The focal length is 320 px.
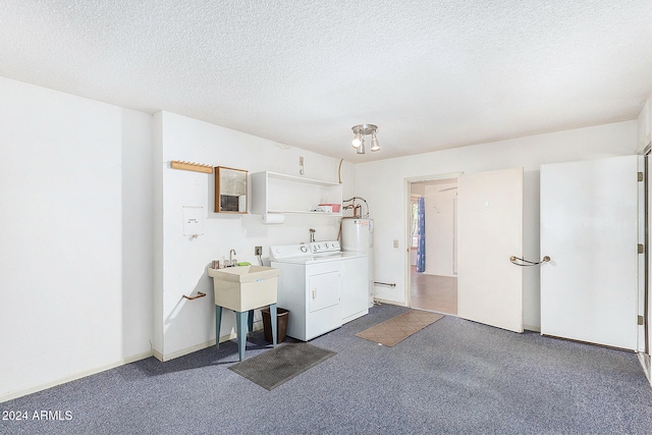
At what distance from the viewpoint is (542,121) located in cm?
336

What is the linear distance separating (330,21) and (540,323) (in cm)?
397

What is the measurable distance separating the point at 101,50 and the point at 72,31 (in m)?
0.20

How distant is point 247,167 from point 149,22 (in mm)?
2151

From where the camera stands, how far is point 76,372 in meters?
2.64

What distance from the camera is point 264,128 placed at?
11.9 ft

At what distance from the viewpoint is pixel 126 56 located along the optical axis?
2064 millimetres

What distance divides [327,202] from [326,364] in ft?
8.43

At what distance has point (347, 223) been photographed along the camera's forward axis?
5.04 meters

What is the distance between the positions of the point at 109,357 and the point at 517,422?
3.29 meters

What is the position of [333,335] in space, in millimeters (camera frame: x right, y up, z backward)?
(89, -1380, -3684)

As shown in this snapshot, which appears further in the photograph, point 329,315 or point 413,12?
point 329,315

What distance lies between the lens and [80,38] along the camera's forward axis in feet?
6.09

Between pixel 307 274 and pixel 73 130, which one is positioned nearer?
pixel 73 130

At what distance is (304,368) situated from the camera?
9.30ft

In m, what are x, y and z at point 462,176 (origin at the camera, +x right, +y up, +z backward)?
(1.85, 0.55, -4.28)

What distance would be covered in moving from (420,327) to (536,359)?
1247 millimetres

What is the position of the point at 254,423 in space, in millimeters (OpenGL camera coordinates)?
(-471, -1349, -2068)

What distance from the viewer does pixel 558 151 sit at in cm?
375

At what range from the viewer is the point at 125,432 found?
1.99 meters

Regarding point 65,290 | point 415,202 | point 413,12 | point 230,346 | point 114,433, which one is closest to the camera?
point 413,12

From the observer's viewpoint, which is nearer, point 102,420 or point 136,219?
point 102,420

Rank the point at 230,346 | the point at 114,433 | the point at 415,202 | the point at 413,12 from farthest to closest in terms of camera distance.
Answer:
the point at 415,202, the point at 230,346, the point at 114,433, the point at 413,12
